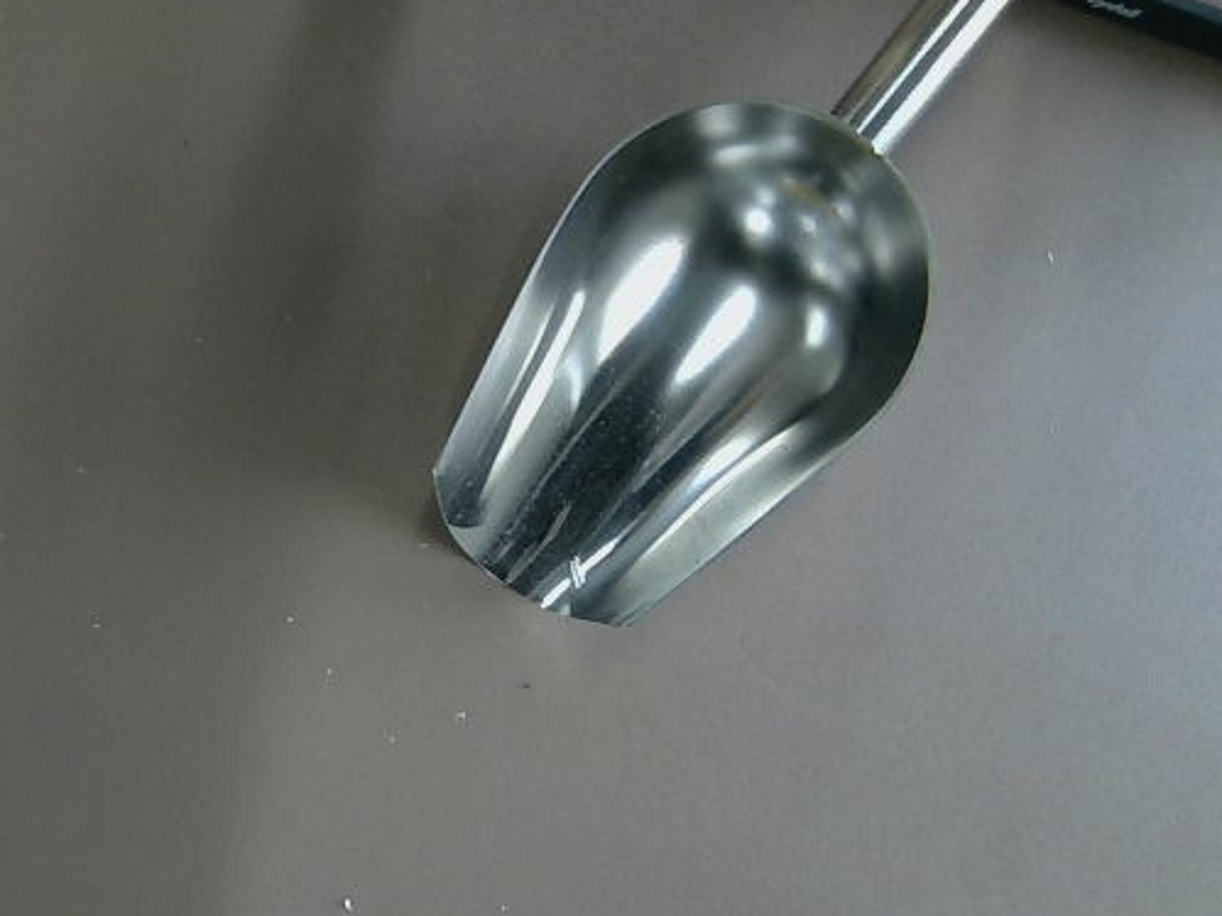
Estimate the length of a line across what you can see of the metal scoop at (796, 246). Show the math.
Actual span ≈ 8.9 cm
Edge pixels: (627, 141), (922, 325)
Span in the image = sqrt((922 - 627)^2 + (325 - 141)^2) = 348 px
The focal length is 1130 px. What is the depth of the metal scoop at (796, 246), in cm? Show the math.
Depth = focal length * actual span / span in the image = 1130 * 8.9 / 348 = 28.9 cm
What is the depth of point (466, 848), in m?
0.327
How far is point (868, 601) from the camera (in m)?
0.334
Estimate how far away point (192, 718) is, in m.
0.323
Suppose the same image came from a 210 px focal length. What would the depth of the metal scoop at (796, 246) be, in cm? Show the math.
Depth = focal length * actual span / span in the image = 210 * 8.9 / 348 = 5.4 cm
